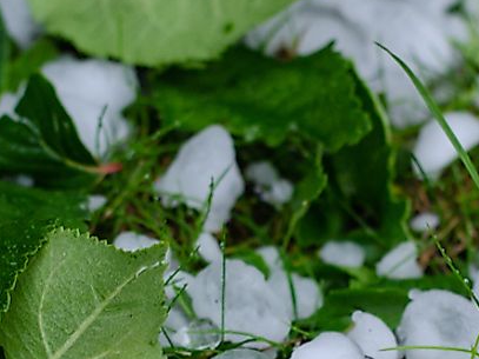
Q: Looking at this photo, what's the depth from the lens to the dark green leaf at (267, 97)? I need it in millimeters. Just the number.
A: 318
